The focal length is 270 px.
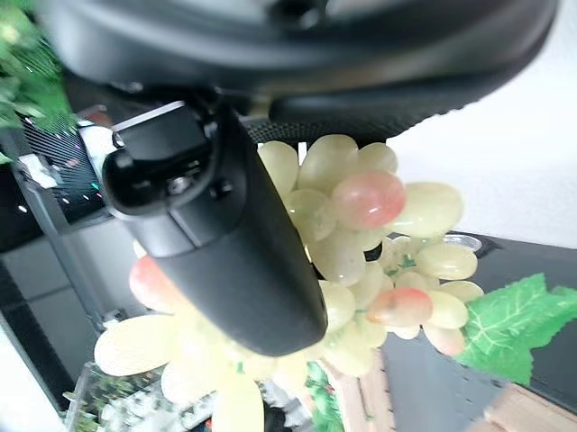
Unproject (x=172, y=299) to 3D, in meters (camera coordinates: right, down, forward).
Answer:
(-0.038, 0.026, 0.091)

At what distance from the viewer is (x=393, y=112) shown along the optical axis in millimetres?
65

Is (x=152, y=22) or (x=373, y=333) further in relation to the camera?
(x=373, y=333)

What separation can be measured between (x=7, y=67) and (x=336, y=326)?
0.22m

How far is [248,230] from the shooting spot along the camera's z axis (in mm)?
63

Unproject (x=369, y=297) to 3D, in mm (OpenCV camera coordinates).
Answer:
(37, 34, 123)

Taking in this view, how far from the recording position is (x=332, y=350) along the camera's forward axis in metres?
0.12

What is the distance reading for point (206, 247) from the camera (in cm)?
6.0

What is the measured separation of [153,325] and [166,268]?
50 millimetres

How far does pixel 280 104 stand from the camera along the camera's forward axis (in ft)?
0.21

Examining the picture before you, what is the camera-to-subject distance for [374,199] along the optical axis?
97 millimetres

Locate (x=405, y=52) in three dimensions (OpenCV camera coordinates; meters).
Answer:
(0.021, -0.031, 0.049)

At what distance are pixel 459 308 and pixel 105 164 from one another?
6.36 inches

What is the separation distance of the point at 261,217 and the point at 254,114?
26 millimetres

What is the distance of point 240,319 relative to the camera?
7.4 centimetres

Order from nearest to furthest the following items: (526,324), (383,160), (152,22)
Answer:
(152,22), (383,160), (526,324)

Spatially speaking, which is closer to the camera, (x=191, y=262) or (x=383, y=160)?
(x=191, y=262)

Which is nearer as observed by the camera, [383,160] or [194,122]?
[194,122]

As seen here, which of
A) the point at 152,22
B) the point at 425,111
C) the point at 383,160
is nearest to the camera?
the point at 152,22

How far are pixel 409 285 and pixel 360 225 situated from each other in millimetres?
54

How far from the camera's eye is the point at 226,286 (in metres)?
0.07

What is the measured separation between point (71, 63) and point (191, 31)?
0.077 ft

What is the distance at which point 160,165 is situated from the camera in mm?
59
